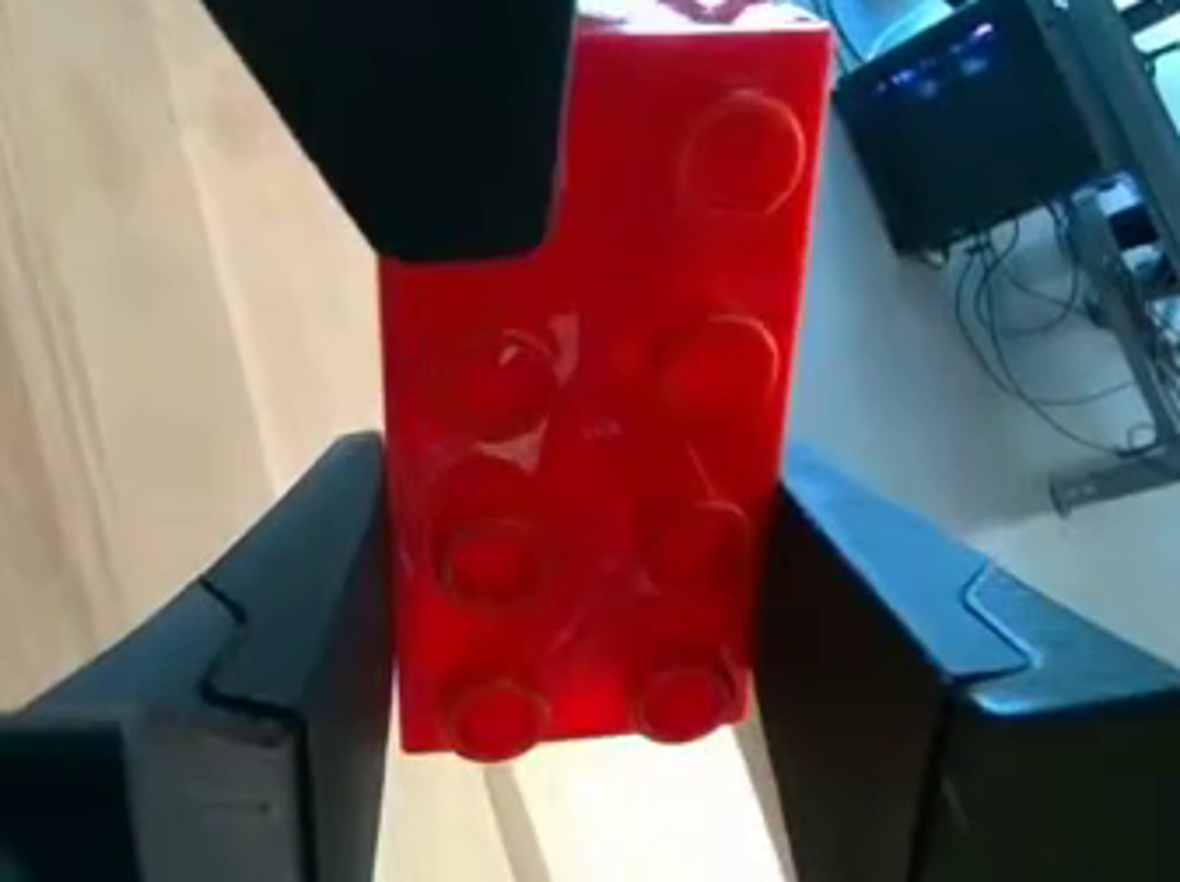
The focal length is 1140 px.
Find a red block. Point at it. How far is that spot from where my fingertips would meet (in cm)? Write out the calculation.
Where the fingertips would meet: at (558, 487), depth ≈ 10.9 cm
Red block: at (586, 358), depth ≈ 8.6 cm
Ahead = object depth - fingertip depth = 8.6 - 10.9 = -2.3 cm
Right of the fingertips ≈ 0.0 cm
Down from the fingertips ≈ -1.4 cm
Total distance = sqrt(ahead^2 + right^2 + down^2) = sqrt((-2.3)^2 + 0.0^2 + (-1.4)^2) = 2.7 cm
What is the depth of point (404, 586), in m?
0.092
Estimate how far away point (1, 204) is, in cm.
28.7
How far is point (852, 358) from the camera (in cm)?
255.7
